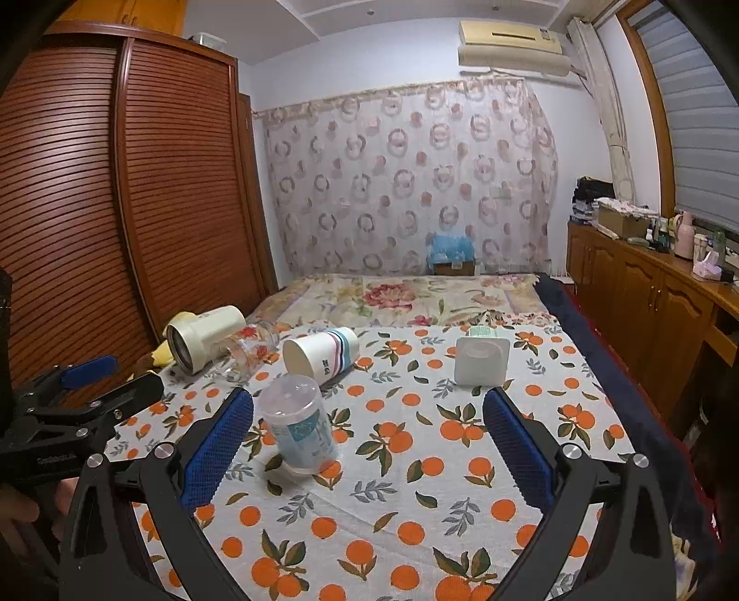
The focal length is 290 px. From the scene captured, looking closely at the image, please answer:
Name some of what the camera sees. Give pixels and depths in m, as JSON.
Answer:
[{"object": "wooden wardrobe", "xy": [138, 207], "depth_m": 0.696}]

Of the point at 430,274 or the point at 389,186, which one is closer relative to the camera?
the point at 389,186

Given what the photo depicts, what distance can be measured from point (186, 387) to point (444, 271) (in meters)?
1.837

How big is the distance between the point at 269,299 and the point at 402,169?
140.3 cm

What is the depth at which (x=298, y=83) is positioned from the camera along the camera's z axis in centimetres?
178.6

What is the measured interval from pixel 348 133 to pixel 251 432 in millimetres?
2224

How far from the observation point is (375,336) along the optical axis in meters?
0.462

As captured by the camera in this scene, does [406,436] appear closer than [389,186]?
Yes

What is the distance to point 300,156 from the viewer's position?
2.053 metres

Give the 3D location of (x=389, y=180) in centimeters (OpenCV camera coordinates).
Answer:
(15.9, -100.2, 201.3)

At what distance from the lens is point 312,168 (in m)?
2.077

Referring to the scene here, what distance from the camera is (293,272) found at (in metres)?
2.487

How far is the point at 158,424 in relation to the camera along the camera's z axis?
29.4 centimetres

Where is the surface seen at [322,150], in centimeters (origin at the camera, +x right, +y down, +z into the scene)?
(-36.5, -129.2, 199.7)

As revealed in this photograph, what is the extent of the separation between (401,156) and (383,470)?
7.053 feet

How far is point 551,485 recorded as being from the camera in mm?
55

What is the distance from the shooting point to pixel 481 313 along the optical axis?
98.4 centimetres

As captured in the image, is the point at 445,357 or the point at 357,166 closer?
the point at 445,357
